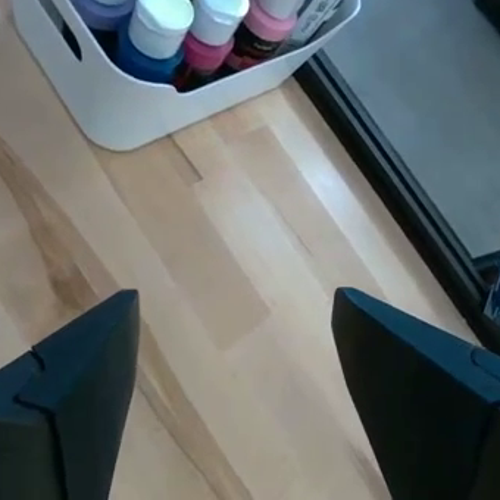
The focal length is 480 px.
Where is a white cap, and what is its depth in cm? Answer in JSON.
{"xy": [163, 15], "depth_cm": 21.4}
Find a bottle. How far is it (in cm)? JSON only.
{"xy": [222, 2], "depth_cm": 23.2}
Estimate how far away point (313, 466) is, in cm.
27.6
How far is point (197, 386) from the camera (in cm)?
26.7
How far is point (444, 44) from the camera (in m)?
2.027
